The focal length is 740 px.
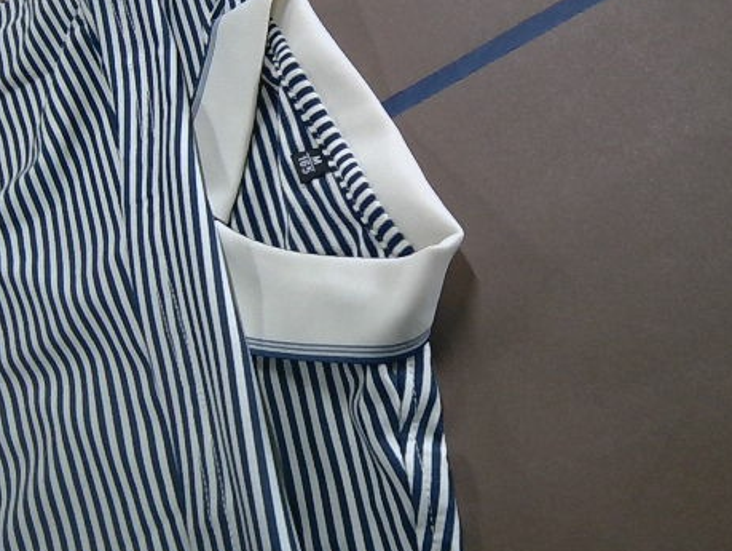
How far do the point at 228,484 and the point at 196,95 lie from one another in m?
0.181

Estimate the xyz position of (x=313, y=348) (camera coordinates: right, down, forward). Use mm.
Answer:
(-19, 27, 273)

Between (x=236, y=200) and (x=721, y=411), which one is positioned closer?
(x=721, y=411)

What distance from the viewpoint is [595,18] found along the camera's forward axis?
0.285 m

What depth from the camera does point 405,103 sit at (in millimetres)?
310

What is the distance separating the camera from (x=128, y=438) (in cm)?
30.6

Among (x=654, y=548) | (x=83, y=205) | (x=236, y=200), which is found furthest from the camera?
(x=83, y=205)

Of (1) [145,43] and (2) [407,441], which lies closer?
(2) [407,441]

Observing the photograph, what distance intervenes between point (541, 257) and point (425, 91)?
0.301 feet

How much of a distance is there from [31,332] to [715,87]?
0.304 m

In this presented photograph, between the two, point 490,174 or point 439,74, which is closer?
point 490,174

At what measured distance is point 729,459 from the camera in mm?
221

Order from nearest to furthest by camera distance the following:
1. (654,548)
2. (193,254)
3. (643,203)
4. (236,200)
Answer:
(654,548)
(643,203)
(193,254)
(236,200)

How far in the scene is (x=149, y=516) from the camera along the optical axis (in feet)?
0.955

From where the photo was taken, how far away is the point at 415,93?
30.9cm

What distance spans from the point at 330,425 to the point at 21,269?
0.180 m

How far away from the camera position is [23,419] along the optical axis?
1.099 ft

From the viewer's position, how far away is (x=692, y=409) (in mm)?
229

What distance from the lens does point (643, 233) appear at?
0.827 ft

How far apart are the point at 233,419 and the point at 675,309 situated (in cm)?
15.9

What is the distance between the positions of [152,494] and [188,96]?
0.182 meters

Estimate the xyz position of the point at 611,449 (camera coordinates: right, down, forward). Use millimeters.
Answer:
(78, 55, 235)

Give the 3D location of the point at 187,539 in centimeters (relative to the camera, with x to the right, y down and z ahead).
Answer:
(-6.6, 9.7, 28.0)
